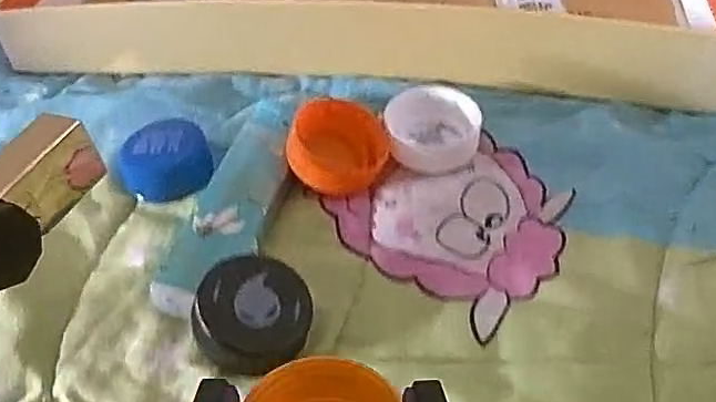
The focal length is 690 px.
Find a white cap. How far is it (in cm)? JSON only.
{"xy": [431, 126], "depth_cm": 22.2}
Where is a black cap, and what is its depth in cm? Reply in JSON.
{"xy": [252, 312], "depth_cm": 16.3}
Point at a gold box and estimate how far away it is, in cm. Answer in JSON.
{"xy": [39, 157], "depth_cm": 15.3}
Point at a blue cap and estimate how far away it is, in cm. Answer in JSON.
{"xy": [166, 160], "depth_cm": 21.0}
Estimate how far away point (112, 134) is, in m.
0.242
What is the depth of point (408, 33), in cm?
22.5
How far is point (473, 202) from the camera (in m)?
0.199
